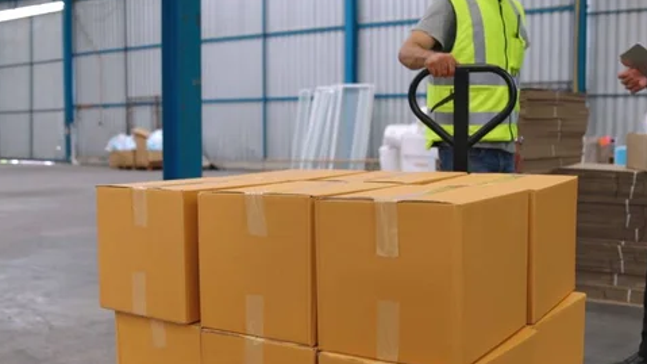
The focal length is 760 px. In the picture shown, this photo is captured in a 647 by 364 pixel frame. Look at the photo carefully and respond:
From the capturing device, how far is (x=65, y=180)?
49.2 ft

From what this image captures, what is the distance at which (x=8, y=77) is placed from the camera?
2284 centimetres

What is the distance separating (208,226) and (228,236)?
0.07 m

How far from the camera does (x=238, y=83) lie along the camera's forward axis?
17.4 metres

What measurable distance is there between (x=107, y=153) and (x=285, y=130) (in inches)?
248

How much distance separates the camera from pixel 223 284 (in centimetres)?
168

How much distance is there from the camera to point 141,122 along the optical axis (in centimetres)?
1952

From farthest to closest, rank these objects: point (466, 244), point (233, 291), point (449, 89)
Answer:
point (449, 89)
point (233, 291)
point (466, 244)

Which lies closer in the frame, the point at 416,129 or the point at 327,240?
the point at 327,240

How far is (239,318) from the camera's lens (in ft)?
5.47

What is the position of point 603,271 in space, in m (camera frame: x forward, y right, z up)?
(4.43, 1.64, -0.52)

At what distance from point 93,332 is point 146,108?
16.0 meters

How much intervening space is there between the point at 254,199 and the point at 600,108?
11696mm

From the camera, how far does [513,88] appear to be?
7.55ft

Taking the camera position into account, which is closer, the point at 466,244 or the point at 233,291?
the point at 466,244

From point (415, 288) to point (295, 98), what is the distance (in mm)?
15086

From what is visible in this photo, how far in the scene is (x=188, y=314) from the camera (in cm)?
176

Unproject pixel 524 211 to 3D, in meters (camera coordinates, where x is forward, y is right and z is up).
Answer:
(1.74, 0.46, -0.07)

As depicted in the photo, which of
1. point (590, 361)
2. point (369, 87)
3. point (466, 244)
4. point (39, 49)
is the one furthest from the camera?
point (39, 49)

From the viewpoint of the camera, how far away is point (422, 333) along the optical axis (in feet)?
4.65

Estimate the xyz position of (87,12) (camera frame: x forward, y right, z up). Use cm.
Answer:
(2066, -636, 454)

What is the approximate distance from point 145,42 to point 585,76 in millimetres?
11233

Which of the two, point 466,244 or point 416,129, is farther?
point 416,129
